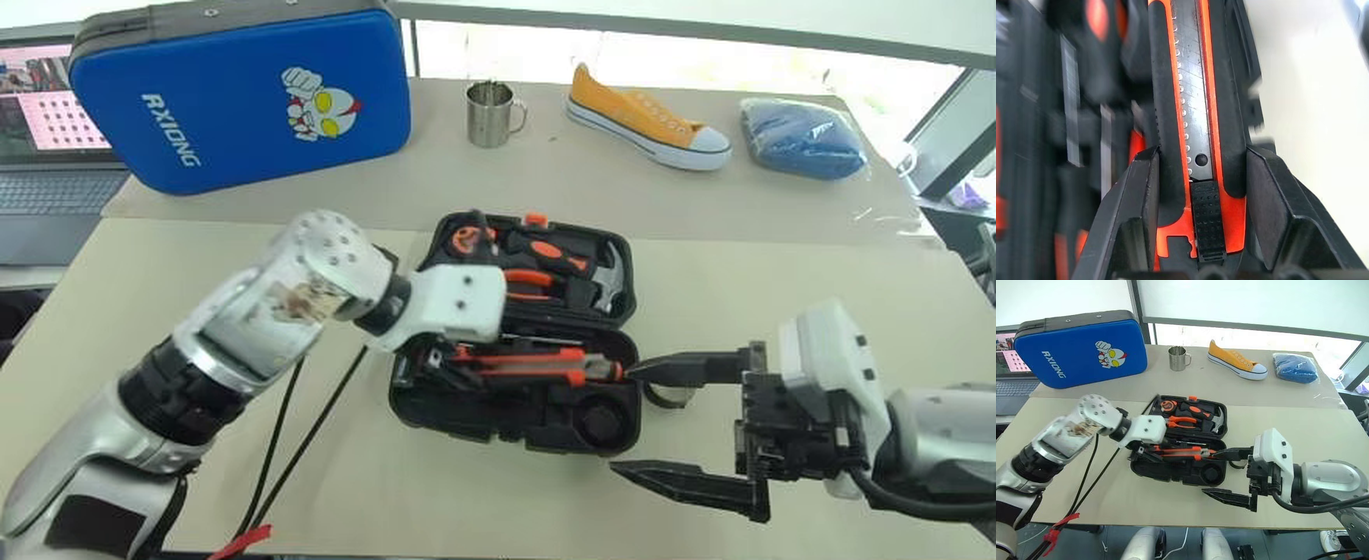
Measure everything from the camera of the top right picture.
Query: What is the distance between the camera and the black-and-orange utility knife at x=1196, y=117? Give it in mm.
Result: 101 mm
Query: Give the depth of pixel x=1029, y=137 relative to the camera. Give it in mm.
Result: 144 mm
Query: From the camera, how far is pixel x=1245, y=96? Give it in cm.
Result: 13.7 cm
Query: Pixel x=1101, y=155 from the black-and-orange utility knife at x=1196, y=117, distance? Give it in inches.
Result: 3.0 in
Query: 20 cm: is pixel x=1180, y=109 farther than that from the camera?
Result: No
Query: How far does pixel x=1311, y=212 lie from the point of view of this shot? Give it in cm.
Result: 6.1 cm
